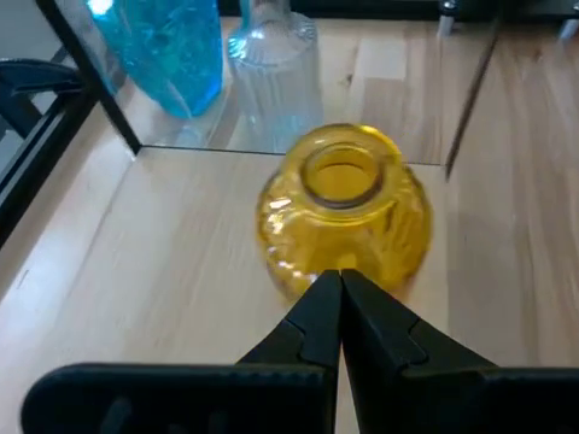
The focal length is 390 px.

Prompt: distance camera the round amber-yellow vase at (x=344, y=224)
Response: 4.7 inches from the camera.

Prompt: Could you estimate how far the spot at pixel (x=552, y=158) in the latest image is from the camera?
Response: It's 10.8 inches away.

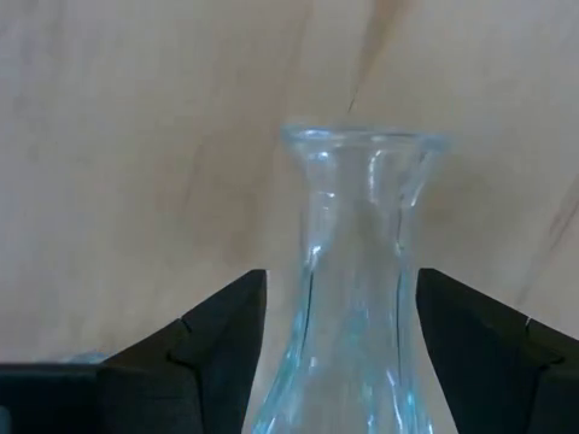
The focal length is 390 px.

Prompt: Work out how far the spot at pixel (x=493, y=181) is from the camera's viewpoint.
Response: Its depth is about 4.4 inches.

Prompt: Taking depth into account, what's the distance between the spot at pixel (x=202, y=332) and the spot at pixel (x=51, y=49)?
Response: approx 3.0 inches

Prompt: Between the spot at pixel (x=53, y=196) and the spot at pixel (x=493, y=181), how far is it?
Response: approx 4.8 inches

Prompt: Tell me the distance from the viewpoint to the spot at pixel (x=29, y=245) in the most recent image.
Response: 4.4 inches, roughly.

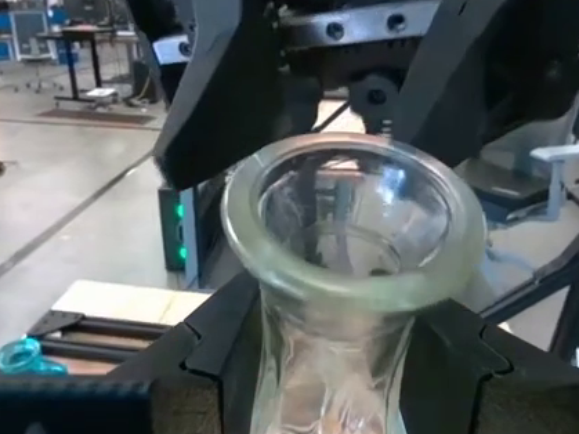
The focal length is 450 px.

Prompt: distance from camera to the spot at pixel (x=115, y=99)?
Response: Roughly 226.0 inches.

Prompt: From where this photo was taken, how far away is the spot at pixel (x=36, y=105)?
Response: Its depth is about 221.6 inches.

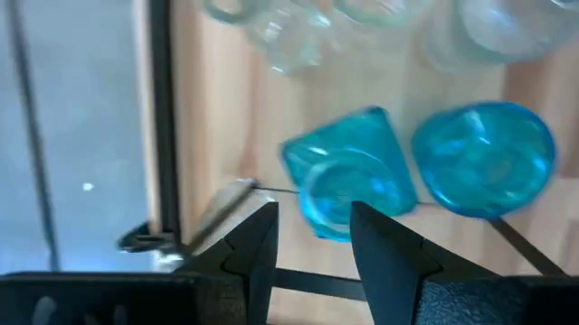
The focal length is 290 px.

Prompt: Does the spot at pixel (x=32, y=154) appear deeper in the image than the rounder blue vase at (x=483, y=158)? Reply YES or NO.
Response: YES.

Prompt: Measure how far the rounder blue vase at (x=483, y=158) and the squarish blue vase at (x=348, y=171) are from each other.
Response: approx 2.8 inches

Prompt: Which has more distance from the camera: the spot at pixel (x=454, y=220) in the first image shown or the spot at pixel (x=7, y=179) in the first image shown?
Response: The spot at pixel (x=7, y=179) in the first image shown is further away.

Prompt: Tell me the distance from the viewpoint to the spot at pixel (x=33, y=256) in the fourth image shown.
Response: The camera is 64.9 inches from the spot at pixel (x=33, y=256) in the fourth image shown.

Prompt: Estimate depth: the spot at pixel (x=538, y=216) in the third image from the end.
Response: Maybe 4.5 inches.

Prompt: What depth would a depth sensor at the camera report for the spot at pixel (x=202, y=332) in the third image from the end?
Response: Estimated at 2.7 inches.

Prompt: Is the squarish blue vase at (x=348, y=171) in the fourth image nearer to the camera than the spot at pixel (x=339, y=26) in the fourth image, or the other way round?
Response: The squarish blue vase at (x=348, y=171) in the fourth image is closest.

